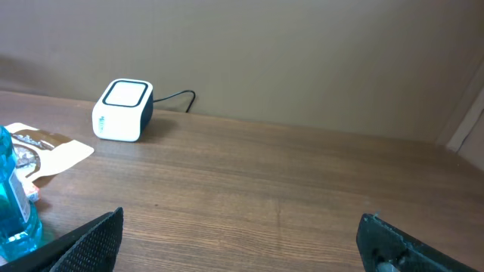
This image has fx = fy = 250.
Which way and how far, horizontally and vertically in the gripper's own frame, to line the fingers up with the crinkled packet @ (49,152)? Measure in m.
0.307 m to the left, 0.115 m down
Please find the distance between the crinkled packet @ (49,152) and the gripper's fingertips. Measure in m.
Roughly 0.424 m
